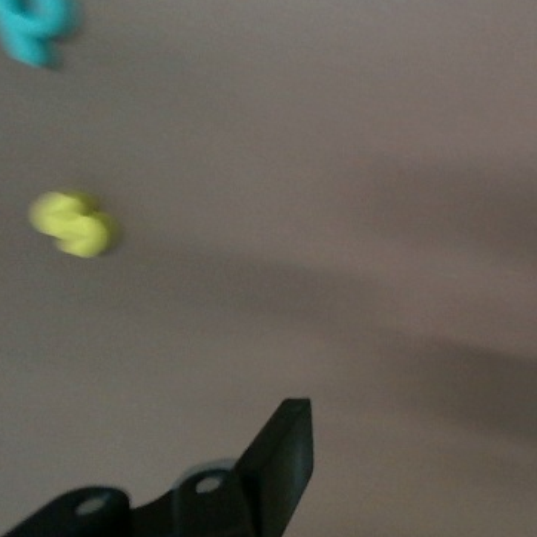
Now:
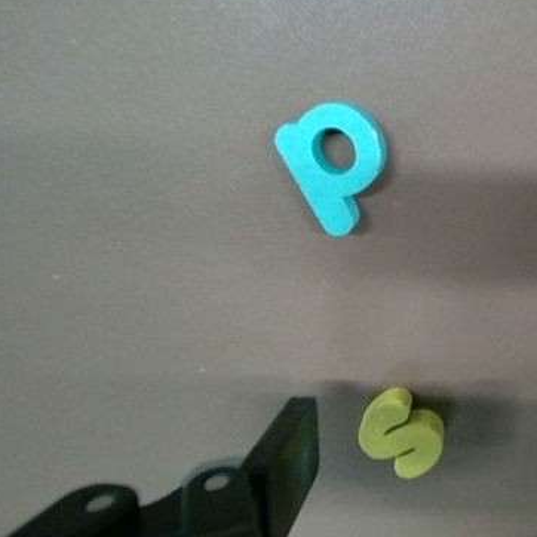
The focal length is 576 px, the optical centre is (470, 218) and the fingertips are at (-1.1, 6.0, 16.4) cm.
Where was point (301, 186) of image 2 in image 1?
out of view
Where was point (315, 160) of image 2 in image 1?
[3, 3]
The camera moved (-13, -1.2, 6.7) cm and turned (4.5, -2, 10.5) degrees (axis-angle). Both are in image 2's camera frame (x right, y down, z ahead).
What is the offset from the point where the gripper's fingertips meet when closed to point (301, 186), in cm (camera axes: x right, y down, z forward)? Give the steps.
Match in image 1: out of view, so can't triangulate
Depth ~ 14.8 cm
Right of the camera = (x - centre x) * depth / focal length = (301 - 470) * 14.8 / 576 = -4.3 cm
Down from the camera = (y - centre y) * depth / focal length = (186 - 218) * 14.8 / 576 = -0.8 cm
Offset = (right, down, depth) - fingertips = (-4.3, -0.8, 14.8) - (-1.1, 6.0, 16.4) = (-3.2, -6.8, -1.6) cm
Between the fingers? no
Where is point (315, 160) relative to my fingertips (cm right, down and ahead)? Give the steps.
Match in image 1: (3, 3)
Lens distortion: small
With the camera's turn undone = (3, 3) rotated by (-4.5, 2, -10.5) degrees = (18, 140)
Parallax in x = 18 - 315 = -297 px
Pixels from centre = 18 - 470 = -452 px
Depth = (focal length * move right - pixels from centre * move ahead) / parallax = (576 * (-13) - (-452) * 6.7) / (-297) = (-7488 - (-3028.4)) / (-297) = -4459.6 / (-297) = 15.0 cm
Right of the camera = (x - centre x) * depth / focal length = (315 - 470) * 15.0 / 576 = -4.0 cm
Down from the camera = (y - centre y) * depth / focal length = (160 - 218) * 15.0 / 576 = -1.5 cm
Offset = (right, down, depth) - fingertips = (-4.0, -1.5, 15.0) - (-1.1, 6.0, 16.4) = (-2.9, -7.5, -1.4) cm
Between the fingers? no
